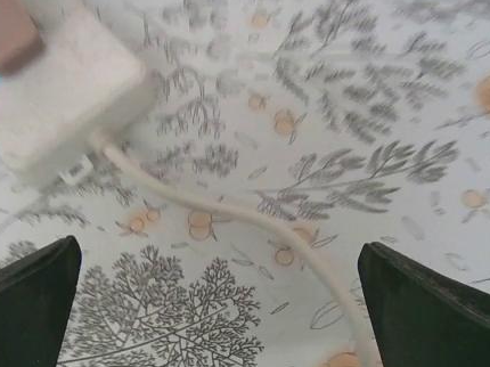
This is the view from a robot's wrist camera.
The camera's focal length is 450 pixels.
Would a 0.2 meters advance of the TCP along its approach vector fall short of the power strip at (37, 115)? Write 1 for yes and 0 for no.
0

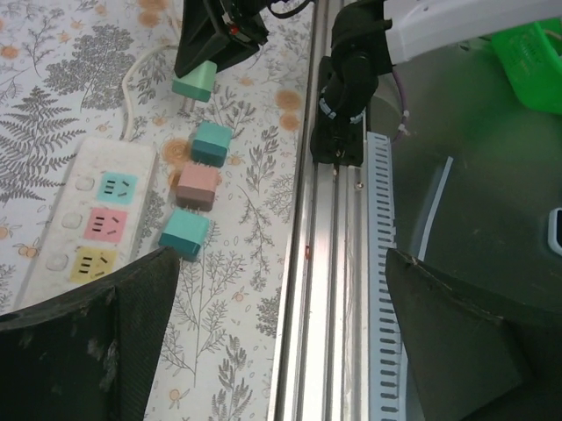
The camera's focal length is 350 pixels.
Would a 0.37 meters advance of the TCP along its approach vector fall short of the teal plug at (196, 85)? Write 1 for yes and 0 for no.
0

